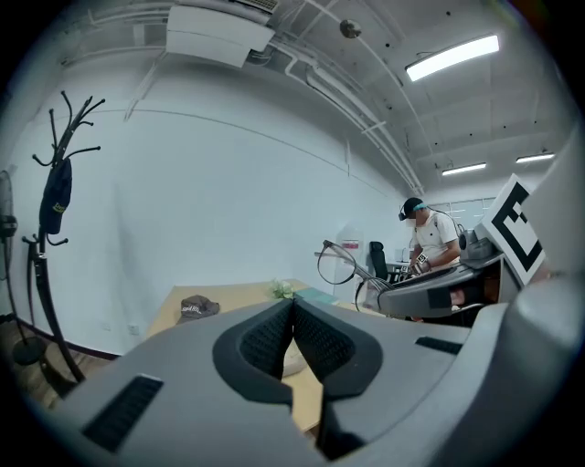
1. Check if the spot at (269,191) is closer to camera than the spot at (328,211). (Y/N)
Y
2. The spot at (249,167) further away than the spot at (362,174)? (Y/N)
N
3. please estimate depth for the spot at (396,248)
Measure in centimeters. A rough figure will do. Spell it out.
Three hundred twenty-eight centimetres
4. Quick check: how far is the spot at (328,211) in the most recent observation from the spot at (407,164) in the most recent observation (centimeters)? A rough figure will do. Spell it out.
Two hundred seventy-two centimetres
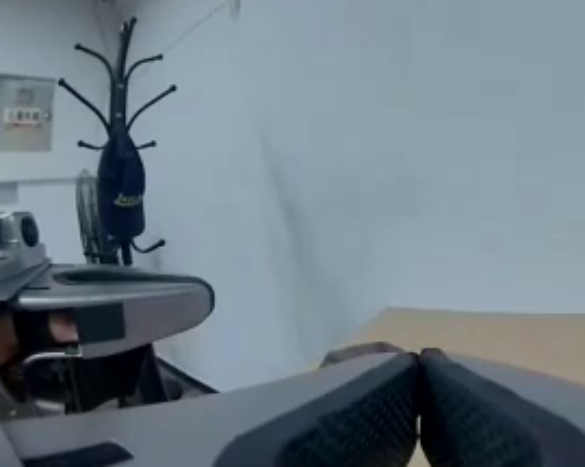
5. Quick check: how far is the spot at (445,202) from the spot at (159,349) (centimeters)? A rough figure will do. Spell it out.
Two hundred seventy-five centimetres
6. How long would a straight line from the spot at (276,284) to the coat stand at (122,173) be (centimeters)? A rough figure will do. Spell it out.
Eighty-five centimetres
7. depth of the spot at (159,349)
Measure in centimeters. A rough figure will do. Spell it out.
Two hundred eighty-nine centimetres
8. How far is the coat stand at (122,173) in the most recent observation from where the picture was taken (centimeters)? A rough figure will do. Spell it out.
One hundred two centimetres
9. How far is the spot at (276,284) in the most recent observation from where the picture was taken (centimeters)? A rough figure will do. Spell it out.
One hundred sixty-two centimetres
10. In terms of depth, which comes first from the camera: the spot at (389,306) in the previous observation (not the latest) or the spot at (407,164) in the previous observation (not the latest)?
The spot at (389,306) in the previous observation (not the latest)
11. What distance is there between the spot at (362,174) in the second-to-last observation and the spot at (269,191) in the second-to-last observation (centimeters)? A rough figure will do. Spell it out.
Two hundred three centimetres
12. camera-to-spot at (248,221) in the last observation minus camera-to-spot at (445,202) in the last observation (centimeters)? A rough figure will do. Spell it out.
Seventy-five centimetres
